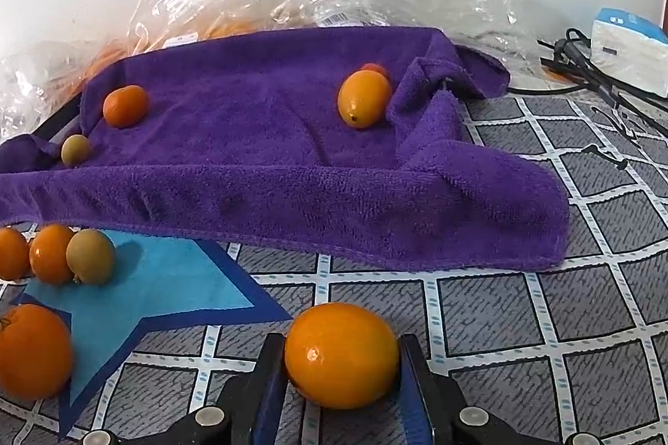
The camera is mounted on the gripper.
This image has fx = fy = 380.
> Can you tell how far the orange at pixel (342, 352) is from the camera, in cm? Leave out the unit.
9.8
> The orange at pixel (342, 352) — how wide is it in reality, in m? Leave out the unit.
0.032
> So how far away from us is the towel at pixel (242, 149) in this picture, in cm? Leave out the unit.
21.5
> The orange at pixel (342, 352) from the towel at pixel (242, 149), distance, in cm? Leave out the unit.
15.6
